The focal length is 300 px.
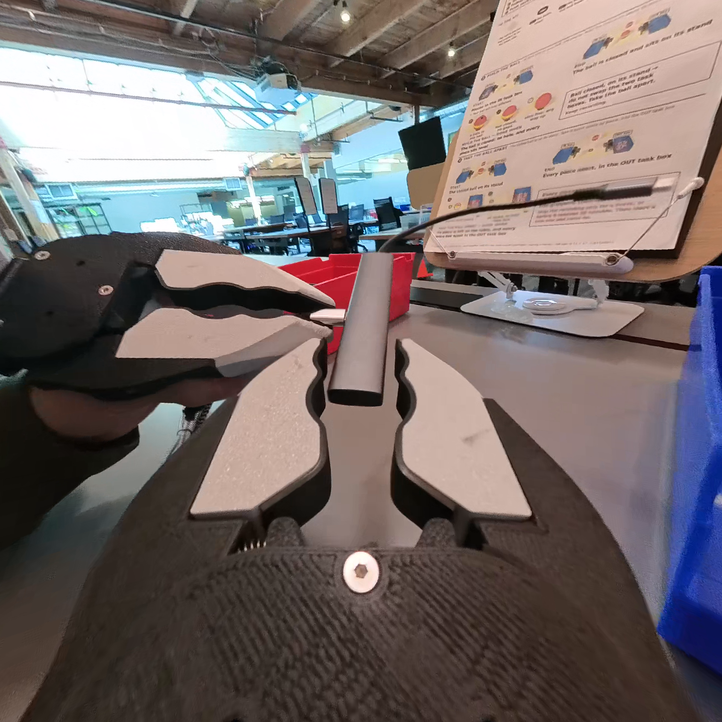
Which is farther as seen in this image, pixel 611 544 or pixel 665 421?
pixel 665 421

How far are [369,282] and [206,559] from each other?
0.127 metres

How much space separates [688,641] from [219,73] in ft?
21.038

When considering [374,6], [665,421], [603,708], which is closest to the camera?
[603,708]

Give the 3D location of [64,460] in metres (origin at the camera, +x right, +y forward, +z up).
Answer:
(-0.165, 0.169, -0.055)

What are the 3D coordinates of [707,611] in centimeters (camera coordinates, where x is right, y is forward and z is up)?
(11.2, 9.8, -8.1)

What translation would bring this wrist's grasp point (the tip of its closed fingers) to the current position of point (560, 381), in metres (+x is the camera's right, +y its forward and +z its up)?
(0.204, 0.166, -0.029)

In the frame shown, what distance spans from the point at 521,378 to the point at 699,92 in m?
0.323

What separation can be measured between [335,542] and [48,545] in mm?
192

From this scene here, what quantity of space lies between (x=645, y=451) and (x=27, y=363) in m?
0.360

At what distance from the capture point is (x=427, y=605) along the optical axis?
0.152ft

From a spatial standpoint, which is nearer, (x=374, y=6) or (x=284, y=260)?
(x=284, y=260)

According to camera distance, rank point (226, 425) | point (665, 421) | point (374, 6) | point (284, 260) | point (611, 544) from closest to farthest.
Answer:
point (611, 544) < point (226, 425) < point (665, 421) < point (284, 260) < point (374, 6)

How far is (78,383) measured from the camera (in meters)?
0.122

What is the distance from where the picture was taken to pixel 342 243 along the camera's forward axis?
3945mm

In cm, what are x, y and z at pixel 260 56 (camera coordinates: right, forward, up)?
(-150.4, 454.7, 457.5)

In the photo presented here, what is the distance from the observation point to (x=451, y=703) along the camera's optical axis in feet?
0.125

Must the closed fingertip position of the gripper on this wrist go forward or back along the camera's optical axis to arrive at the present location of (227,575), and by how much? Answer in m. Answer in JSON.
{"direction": "back", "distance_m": 0.095}

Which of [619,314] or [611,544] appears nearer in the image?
[611,544]

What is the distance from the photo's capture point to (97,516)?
0.218 meters

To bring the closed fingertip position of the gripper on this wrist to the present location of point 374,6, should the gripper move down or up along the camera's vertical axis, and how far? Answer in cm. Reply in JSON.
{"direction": "up", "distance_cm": 502.0}

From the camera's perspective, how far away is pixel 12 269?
140mm

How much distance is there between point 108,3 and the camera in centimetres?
311.8

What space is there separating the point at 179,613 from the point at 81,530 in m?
0.245

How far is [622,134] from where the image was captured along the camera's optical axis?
33.2 cm

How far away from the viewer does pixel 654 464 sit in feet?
0.679

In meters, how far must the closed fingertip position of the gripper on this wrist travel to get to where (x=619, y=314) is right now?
0.477
